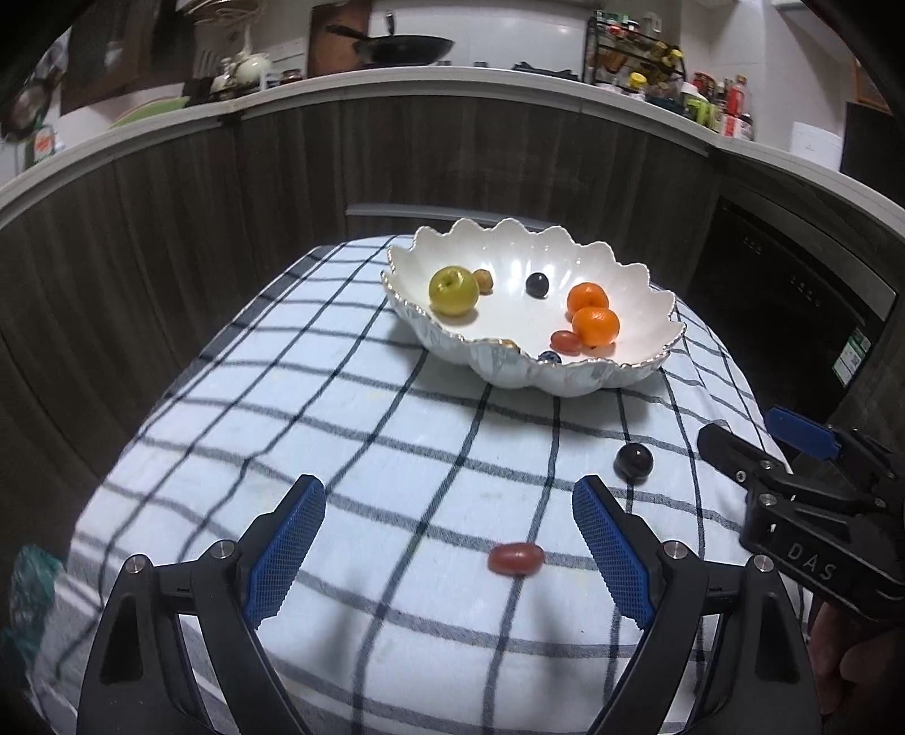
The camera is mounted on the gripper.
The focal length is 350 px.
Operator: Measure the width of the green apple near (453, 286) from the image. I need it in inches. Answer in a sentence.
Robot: The real-world width of the green apple near (453, 286) is close to 1.8 inches.
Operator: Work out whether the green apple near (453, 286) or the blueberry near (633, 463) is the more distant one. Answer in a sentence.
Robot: Ranking the green apple near (453, 286) and the blueberry near (633, 463) by depth, the farther comes out as the green apple.
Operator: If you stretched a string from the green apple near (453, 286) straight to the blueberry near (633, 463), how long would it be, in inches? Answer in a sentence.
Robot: The real-world distance between the green apple near (453, 286) and the blueberry near (633, 463) is approximately 8.4 inches.
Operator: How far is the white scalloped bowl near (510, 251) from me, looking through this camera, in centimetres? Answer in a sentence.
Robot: The z-distance from the camera to the white scalloped bowl near (510, 251) is 40.4 centimetres.
